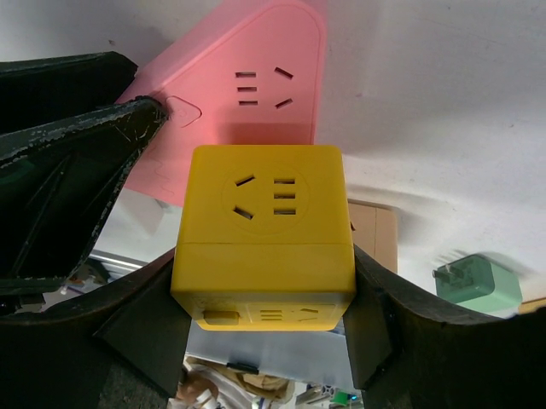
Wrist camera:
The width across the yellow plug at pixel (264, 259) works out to 5.6 centimeters.
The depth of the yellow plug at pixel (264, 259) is 10.5 centimeters.
